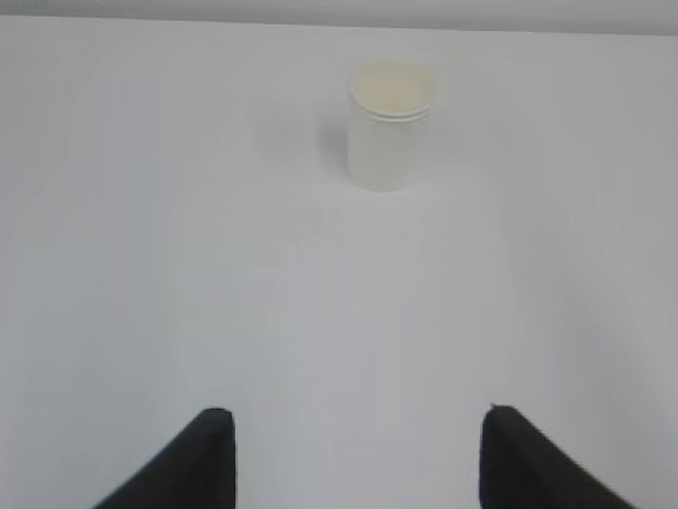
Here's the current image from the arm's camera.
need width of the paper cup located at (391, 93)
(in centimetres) Close to 4.9 centimetres.
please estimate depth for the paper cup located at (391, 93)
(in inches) Roughly 19.2 inches.
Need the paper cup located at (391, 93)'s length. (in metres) It comes to about 0.097 metres.
